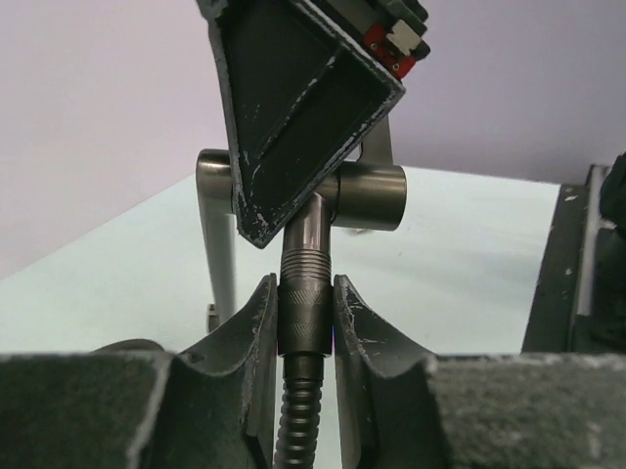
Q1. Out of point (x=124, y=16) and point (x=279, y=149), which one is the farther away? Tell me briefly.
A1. Checking point (x=124, y=16) against point (x=279, y=149), the farther from the camera turns out to be point (x=124, y=16).

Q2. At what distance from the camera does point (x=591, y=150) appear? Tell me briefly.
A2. Point (x=591, y=150) sits 635mm from the camera.

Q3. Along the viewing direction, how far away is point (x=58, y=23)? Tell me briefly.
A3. Point (x=58, y=23) sits 578mm from the camera.

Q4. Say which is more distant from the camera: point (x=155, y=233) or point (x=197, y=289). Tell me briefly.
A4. Of point (x=155, y=233) and point (x=197, y=289), the one sitting further away is point (x=155, y=233).

